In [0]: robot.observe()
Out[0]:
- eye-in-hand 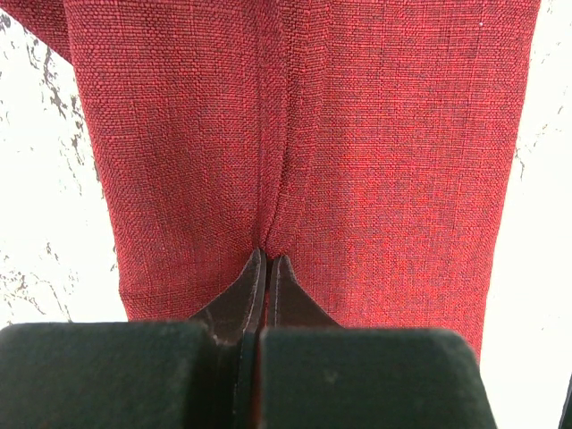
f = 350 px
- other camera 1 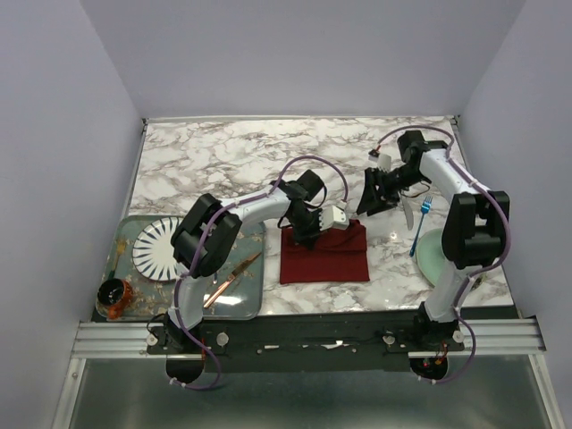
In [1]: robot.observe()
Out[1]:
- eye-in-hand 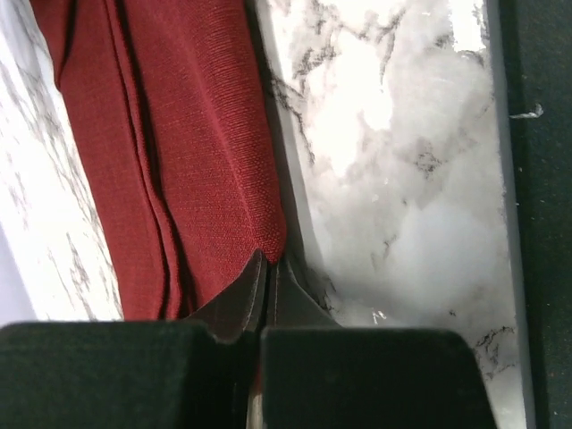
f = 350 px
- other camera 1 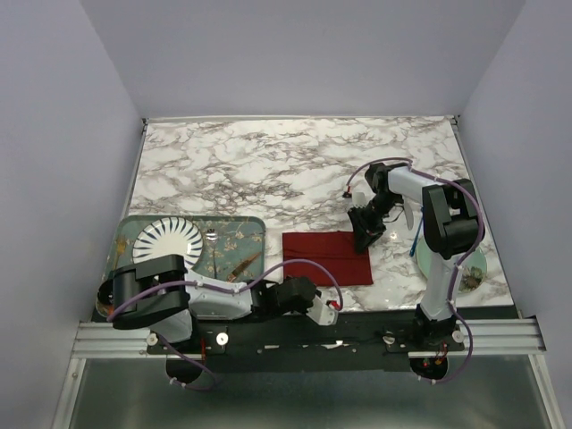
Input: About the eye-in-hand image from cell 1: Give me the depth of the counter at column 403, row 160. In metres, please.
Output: 0.108
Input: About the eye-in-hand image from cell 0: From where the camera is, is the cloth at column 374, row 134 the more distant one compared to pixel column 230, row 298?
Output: yes
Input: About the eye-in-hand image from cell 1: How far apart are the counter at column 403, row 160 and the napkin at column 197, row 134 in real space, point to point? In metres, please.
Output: 0.096
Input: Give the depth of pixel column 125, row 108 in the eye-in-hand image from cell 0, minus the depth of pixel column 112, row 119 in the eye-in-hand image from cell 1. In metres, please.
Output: -0.085
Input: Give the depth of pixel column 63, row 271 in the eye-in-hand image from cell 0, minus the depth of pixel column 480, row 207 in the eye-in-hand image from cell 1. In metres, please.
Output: 0.043
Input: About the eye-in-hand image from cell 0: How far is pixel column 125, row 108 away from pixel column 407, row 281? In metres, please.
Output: 0.135
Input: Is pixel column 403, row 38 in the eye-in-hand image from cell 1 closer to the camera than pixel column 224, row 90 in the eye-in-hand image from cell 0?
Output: yes
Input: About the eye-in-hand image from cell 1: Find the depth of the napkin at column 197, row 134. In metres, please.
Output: 0.161
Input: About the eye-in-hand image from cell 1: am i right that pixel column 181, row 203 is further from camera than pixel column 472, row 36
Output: yes
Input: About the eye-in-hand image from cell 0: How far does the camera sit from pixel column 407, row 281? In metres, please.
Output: 0.162
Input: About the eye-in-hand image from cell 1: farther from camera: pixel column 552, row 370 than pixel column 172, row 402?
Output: yes
